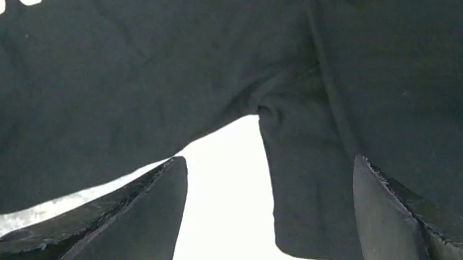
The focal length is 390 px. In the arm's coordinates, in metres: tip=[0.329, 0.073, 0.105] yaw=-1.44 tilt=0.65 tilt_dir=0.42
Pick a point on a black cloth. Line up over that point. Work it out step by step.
Black cloth: pixel (207, 29)
Spot straight below the gripper: (308, 110)
Error right in the image ≈ -0.063 m
Error up in the image ≈ 0.049 m
Image right, in the arm's axes = (cos(yaw), sin(yaw)) = (cos(-1.44), sin(-1.44)) = (0.130, -0.991)
Image up, in the arm's axes = (-sin(yaw), cos(yaw)) = (0.991, 0.130)
Move = error right · image right + error up · image up = -0.063 · (0.130, -0.991) + 0.049 · (0.991, 0.130) = (0.040, 0.069) m
New position = tip + move = (0.329, 0.073) + (0.040, 0.069) = (0.369, 0.142) m
Distance to move = √(0.040² + 0.069²) = 0.080 m
Lined up before the move (within 0.02 m)? 0.080 ≥ 0.02, so no
